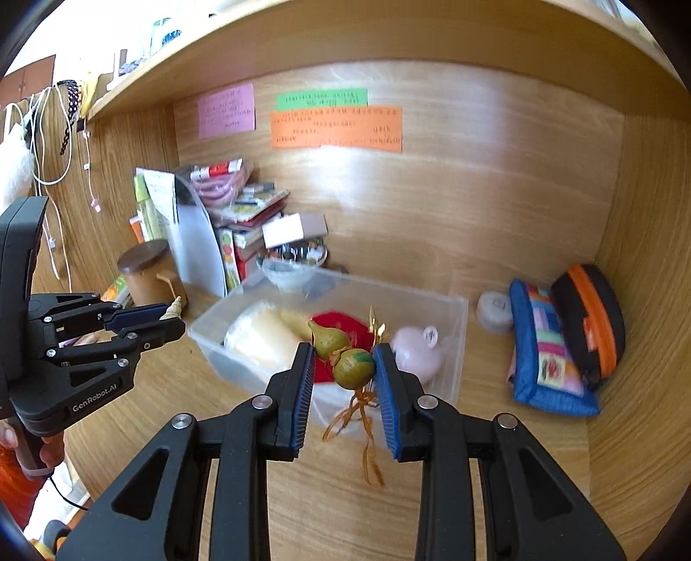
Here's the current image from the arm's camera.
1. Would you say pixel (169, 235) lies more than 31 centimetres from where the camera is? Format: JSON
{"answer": true}
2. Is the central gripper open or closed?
It is partly closed, with the gourd charm between its fingertips.
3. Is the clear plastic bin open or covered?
Open, with no lid on
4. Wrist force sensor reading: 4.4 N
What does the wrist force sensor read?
4.4 N
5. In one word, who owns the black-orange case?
Unknown; the photo can't show that.
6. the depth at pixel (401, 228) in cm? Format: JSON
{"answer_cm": 37.2}
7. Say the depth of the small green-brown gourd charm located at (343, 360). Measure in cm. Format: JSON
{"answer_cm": 11.1}
